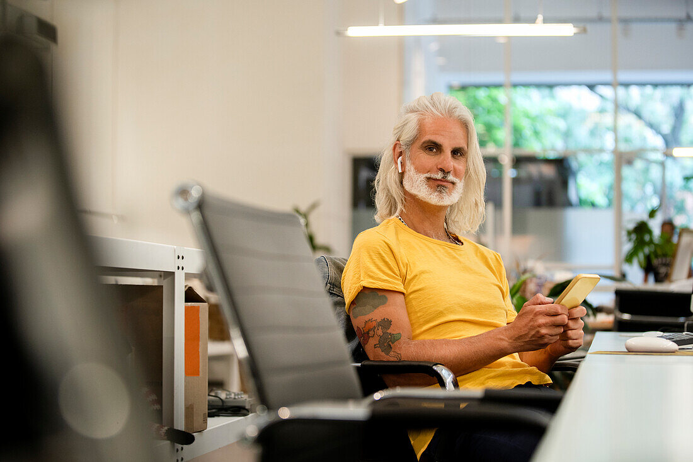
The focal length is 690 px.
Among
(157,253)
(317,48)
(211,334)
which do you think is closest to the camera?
(157,253)

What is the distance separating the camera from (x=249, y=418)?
1763 millimetres

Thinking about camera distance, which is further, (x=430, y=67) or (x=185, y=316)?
(x=430, y=67)

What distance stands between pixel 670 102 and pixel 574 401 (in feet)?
25.5

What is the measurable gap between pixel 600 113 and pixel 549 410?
7195 millimetres

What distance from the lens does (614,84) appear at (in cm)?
759

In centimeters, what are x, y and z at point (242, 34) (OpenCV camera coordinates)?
(-103, -195, 687)

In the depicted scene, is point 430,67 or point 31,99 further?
point 430,67

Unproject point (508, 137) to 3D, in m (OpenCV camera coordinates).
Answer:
(1.79, -1.03, 7.58)

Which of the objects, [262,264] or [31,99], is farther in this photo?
[262,264]

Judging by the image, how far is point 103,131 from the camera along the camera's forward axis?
668 centimetres

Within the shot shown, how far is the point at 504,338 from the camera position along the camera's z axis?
152 centimetres

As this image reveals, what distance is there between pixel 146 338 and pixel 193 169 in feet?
17.9

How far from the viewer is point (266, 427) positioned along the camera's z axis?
0.84 metres

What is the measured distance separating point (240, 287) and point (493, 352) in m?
0.80

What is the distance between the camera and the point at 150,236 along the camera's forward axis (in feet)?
21.9

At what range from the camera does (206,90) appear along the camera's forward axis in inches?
268

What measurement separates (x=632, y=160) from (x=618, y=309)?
13.5 ft

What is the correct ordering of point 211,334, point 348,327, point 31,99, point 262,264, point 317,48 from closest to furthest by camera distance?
point 31,99, point 262,264, point 348,327, point 211,334, point 317,48

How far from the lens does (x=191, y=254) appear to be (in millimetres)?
1576

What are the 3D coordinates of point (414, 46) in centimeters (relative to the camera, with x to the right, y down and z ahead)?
(74, -202, 756)

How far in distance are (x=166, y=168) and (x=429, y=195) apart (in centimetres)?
533

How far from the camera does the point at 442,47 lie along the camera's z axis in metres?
7.88
